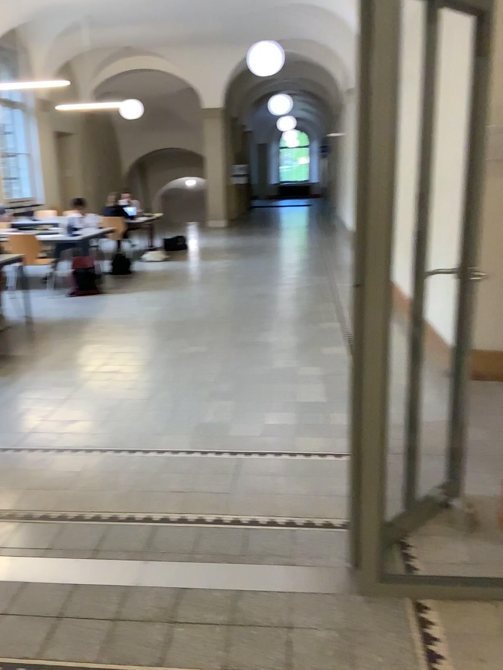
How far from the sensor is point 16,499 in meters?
3.02

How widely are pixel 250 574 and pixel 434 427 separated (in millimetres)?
961

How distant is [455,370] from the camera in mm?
2142

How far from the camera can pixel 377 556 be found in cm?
236

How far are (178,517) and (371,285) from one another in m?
1.42

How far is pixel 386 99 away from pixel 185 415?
2.57 m

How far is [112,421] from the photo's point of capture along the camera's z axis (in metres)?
3.97

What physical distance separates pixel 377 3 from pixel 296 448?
229 centimetres

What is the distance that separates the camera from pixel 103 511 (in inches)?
114

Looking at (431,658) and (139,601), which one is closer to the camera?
(431,658)

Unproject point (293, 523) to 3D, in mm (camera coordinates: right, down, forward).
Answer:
(180, 811, 2762)

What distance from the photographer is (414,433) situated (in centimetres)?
235

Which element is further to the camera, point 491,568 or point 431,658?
point 491,568

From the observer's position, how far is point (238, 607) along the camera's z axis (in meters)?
2.25

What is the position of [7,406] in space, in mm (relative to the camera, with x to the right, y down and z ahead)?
(-1634, 477, 4269)

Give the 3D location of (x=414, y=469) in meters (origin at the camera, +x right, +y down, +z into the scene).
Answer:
(0.61, 0.51, 2.43)

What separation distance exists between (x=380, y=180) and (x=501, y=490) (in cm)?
123

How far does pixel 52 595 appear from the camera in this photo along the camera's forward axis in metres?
2.32

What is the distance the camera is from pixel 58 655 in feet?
6.62

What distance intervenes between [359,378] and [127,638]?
1.15 meters
